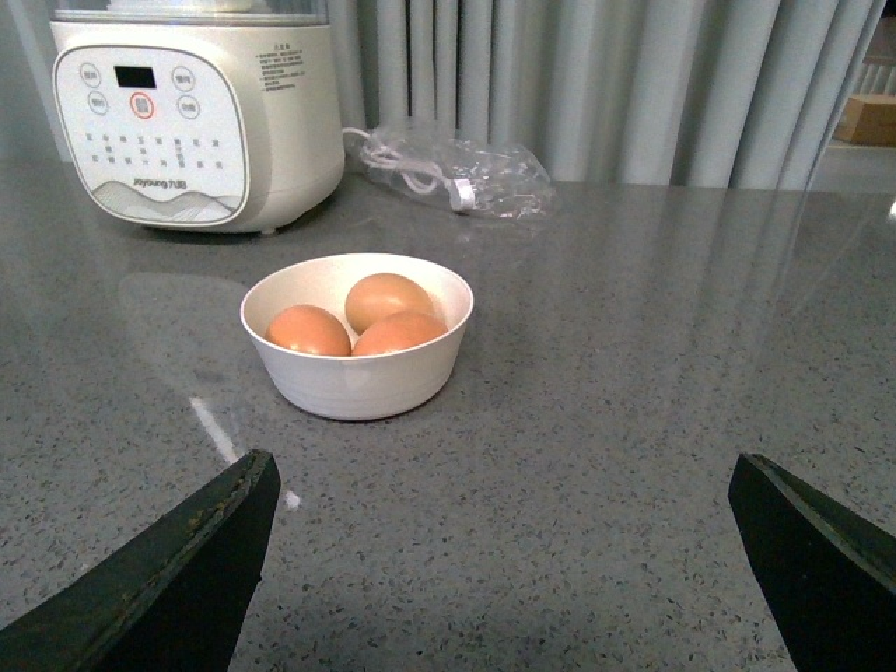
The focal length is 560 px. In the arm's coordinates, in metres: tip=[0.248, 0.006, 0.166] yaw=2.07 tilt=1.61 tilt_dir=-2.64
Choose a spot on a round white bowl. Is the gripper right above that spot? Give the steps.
Round white bowl: at (357, 380)
Going straight down, the gripper lands: below the picture
Offset right in the picture: about -0.050 m
Offset up in the picture: about 0.136 m
Picture right, in the arm's axes = (cos(yaw), sin(yaw)) = (cos(2.07), sin(2.07)) = (-0.479, 0.878)
Picture up, in the arm's axes = (-sin(yaw), cos(yaw)) = (-0.878, -0.479)
Move = offset right * picture right + offset up * picture up = -0.050 * (-0.479, 0.878) + 0.136 * (-0.878, -0.479) = (-0.095, -0.109) m
Goal = tip + move = (0.248, 0.006) + (-0.095, -0.109) = (0.153, -0.103) m
Distance to move = sqrt((-0.095)^2 + (-0.109)^2) = 0.145 m
Lined up (within 0.02 m)? 0.145 >= 0.02, so no
